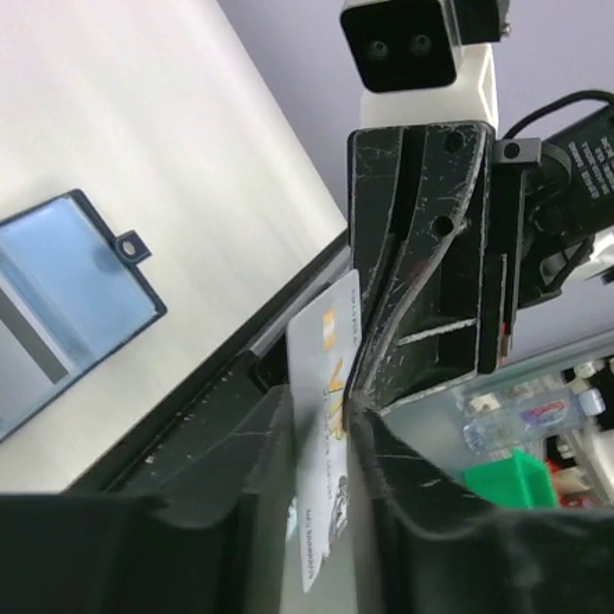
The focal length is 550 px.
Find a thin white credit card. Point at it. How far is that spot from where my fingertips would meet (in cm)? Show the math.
Where the fingertips would meet: pixel (316, 405), depth ≈ 14.9 cm
Thin white credit card: pixel (326, 330), depth ≈ 15.5 cm
Ahead = object depth - fingertip depth = 15.5 - 14.9 = 0.6 cm
Right of the fingertips ≈ 0.3 cm
Down from the fingertips ≈ -2.0 cm
Straight-line distance = √(ahead² + right² + down²) = √(0.6² + 0.3² + (-2.0)²) = 2.1 cm
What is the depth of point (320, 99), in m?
0.731
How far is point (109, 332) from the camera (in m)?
0.349
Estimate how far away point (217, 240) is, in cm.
49.8
